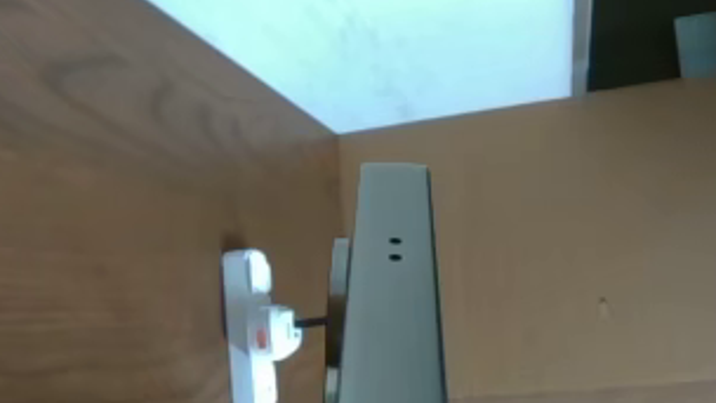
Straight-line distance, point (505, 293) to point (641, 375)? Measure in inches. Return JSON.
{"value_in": 8.3}

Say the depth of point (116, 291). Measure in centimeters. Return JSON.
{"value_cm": 55.9}

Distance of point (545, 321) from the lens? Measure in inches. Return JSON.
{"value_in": 41.3}

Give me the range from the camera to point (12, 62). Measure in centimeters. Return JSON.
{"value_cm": 48.3}

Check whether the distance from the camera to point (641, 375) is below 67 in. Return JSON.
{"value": true}

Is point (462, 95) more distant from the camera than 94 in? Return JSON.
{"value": false}

